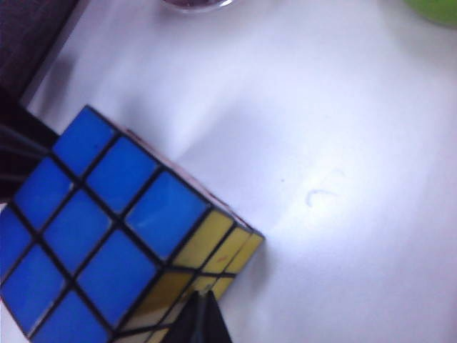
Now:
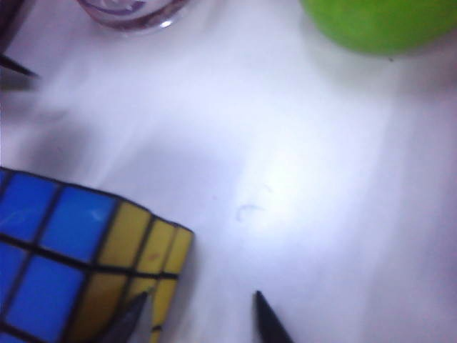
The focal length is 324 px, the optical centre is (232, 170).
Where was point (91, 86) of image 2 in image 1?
[154, 66]
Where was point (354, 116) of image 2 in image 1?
[442, 97]
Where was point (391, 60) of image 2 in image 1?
out of view
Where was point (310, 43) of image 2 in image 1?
[390, 17]
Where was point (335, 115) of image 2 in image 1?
[420, 95]
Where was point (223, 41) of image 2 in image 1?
[292, 17]
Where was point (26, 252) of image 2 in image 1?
[111, 222]
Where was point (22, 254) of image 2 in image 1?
[108, 222]
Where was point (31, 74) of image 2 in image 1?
moved
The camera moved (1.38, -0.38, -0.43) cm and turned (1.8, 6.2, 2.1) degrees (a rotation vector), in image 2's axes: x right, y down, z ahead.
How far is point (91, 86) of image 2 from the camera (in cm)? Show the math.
Same point in image 1: (154, 66)
Lens distortion: small
Corrected for the turn = (154, 66) rotated by (-1.8, -6.2, -2.1) degrees = (113, 78)
Shift in x = 113 - 91 = 22 px
Pixels from centre = 113 - 232 = -119 px
Depth = (focal length × move right - pixels from centre × move ahead) / shift = (324 × 1.38 - (-119) × (-0.43)) / 22 = (447.12 - 51.17) / 22 = 395.95 / 22 = 18.0 cm
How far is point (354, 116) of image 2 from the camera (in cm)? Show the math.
Same point in image 1: (442, 97)
Lens distortion: small
Corrected for the turn = (442, 97) rotated by (-1.8, -6.2, -2.1) degrees = (392, 105)
Shift in x = 392 - 354 = 38 px
Pixels from centre = 392 - 232 = 160 px
Depth = (focal length × move right - pixels from centre × move ahead) / shift = (324 × 1.38 - 160 × (-0.43)) / 38 = (447.12 - (-68.8)) / 38 = 515.92 / 38 = 13.6 cm
